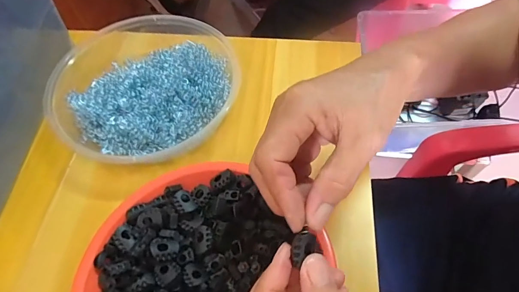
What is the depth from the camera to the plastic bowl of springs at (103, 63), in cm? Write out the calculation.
Opposite edges: (44, 90), (238, 90)
Physical size across the view ≈ 20.7 cm
Apparent size = 238 − 44 = 194 px
Focal length ≈ 340 px
Depth = focal length × physical size / apparent size = 340 × 20.7 / 194 = 36.3 cm
